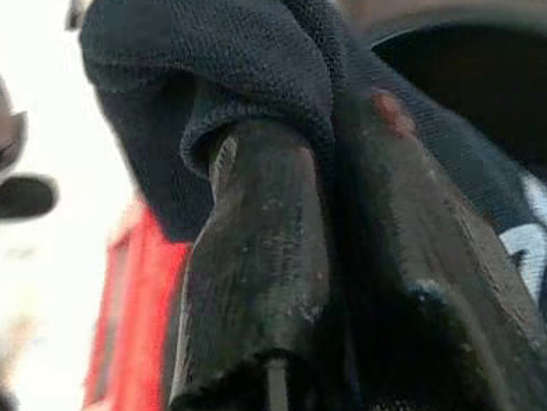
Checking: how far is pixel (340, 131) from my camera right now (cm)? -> Looks like 8.2 centimetres.
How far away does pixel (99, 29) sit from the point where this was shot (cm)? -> Estimated at 9.5 centimetres.
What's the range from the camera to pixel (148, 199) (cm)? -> Its depth is about 13.0 centimetres.
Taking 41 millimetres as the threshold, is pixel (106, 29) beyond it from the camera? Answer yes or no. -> yes
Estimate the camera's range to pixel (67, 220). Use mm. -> It's 823 millimetres away.
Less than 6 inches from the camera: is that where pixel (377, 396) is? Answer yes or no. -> yes
